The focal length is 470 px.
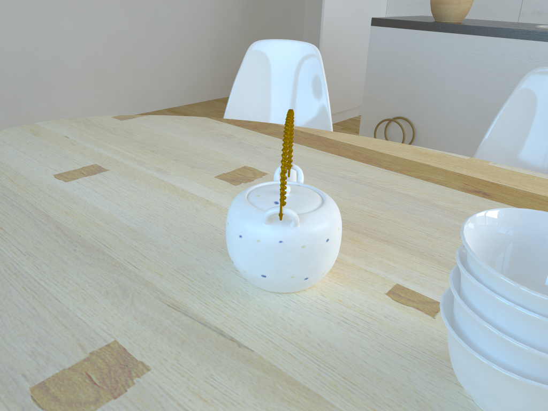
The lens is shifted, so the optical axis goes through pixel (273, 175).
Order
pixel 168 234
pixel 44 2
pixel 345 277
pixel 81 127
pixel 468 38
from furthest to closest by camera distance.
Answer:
pixel 44 2, pixel 468 38, pixel 81 127, pixel 168 234, pixel 345 277

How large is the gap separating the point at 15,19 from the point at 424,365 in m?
3.52

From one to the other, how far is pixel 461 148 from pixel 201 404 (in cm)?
210

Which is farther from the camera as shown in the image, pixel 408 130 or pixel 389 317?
pixel 408 130

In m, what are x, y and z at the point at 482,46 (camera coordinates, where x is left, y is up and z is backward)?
(-0.92, 0.57, -2.08)

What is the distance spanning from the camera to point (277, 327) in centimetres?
52

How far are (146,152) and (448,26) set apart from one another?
65.6 inches

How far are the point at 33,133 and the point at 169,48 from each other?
3.24 m

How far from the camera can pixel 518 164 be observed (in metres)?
1.39

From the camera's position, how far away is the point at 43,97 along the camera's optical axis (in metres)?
3.46

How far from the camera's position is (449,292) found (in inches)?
18.0

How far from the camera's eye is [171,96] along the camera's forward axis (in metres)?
4.34

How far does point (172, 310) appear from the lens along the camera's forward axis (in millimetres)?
543

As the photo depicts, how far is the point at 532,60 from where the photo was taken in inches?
77.3

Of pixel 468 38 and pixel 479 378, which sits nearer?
pixel 479 378

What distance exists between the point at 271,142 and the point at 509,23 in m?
1.85

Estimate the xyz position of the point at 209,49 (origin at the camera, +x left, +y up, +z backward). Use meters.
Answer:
(0.62, 1.21, -4.54)

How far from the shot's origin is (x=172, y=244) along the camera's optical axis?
0.68m

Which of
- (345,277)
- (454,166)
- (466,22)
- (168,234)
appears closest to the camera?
(345,277)

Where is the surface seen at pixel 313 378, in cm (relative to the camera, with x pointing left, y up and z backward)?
(-4, -20, -46)

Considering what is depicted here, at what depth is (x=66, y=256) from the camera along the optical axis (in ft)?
2.10

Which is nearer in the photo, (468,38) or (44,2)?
(468,38)

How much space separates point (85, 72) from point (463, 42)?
277 cm
